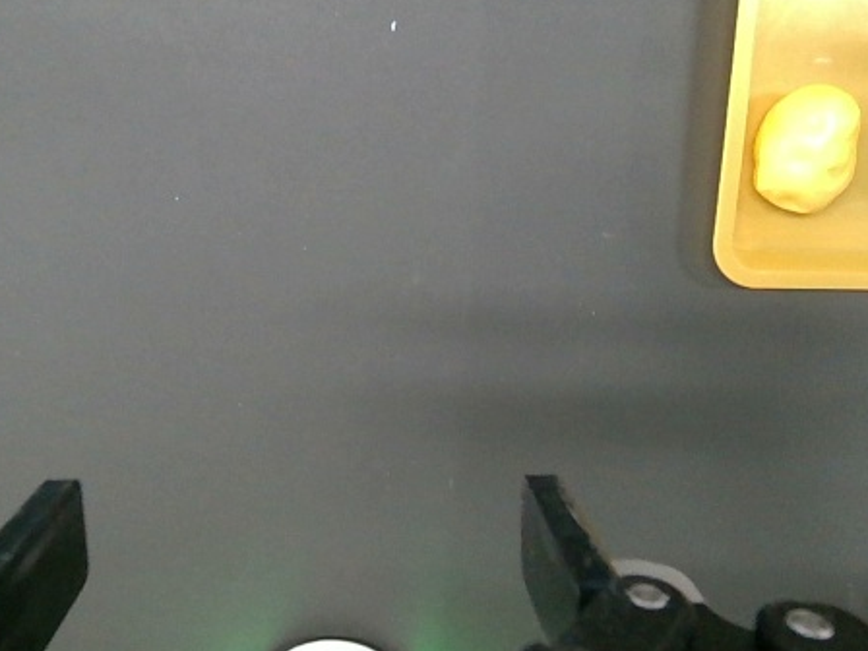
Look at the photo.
<question>Measure the straight-line distance from the tray seen at (x=849, y=254) to the potato seen at (x=805, y=148). Give it in centimetres. No need to be exact. Reply in plain English.</question>
<answer>It's about 12 centimeters.</answer>
<question>Okay, and how long is the potato in centimetres? No need to be exact. Reply in plain English.</question>
<answer>Best guess, 10 centimeters.</answer>
